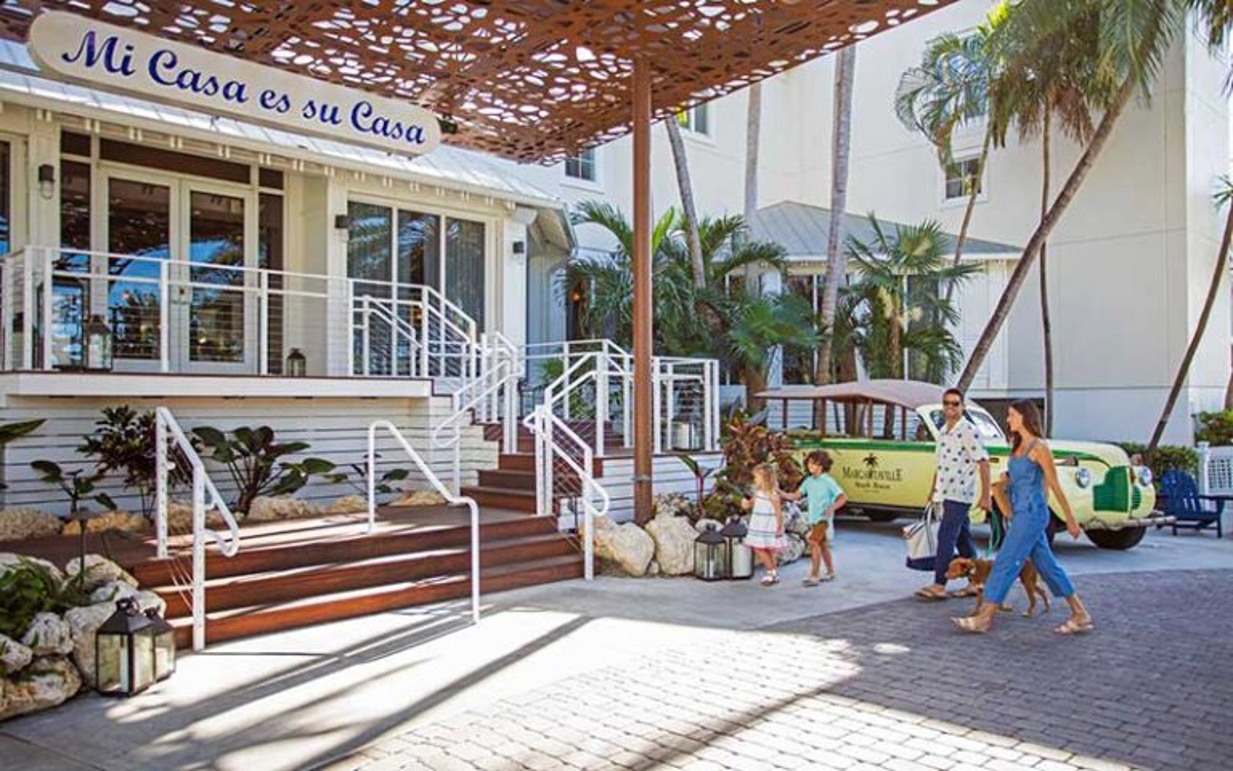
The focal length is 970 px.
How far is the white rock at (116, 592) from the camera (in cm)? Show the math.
Edges: (89, 597), (136, 587)
Physical span ≈ 30.8 cm
Span in the image = sqrt((136 - 89)^2 + (597 - 587)^2) = 48 px
Distance from the camera = focal length * physical span / span in the image = 970 * 30.8 / 48 = 622.4 cm
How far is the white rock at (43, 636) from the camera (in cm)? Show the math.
Edges: (20, 640), (72, 639)
Physical span ≈ 30.9 cm
Span in the image = sqrt((72 - 20)^2 + (640 - 639)^2) = 52 px
Distance from the camera = focal length * physical span / span in the image = 970 * 30.9 / 52 = 576.4 cm
